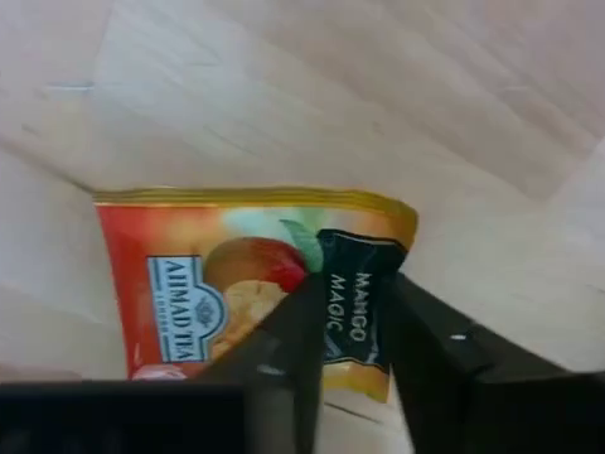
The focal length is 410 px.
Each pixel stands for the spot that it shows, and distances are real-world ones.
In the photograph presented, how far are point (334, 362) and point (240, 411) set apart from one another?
0.248 ft

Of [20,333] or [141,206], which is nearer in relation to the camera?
[141,206]

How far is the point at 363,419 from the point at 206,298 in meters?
0.08

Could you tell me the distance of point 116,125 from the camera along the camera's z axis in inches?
3.41

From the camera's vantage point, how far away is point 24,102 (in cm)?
8.5

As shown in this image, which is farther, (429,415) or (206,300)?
(206,300)

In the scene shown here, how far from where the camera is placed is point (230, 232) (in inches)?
3.63

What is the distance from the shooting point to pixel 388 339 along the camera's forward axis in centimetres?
9.5

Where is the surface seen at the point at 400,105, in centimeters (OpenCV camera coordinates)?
(2.1, -2.7, 8.8)

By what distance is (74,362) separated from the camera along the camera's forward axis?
118 mm

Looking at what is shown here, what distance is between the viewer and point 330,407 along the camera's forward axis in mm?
134

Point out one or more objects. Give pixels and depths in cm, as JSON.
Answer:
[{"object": "orange-red mango packet", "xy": [212, 296], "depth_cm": 9.7}]

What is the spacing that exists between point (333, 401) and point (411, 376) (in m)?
0.06

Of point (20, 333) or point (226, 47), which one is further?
point (20, 333)

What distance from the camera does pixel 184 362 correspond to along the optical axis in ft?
0.34

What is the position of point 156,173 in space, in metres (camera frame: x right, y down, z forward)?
(-0.033, -0.012, 0.093)

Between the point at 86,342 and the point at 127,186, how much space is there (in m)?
0.05

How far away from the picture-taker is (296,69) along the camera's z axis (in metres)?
0.08
